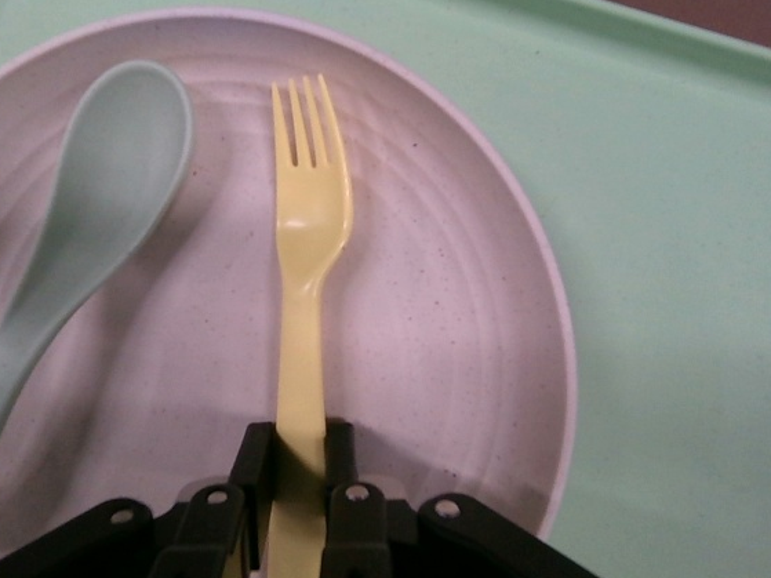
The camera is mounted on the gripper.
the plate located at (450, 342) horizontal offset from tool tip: right 4 cm
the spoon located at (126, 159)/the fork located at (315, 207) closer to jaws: the fork
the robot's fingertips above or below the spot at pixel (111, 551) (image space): above
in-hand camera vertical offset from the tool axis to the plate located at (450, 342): up 4 cm
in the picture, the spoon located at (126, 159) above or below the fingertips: above
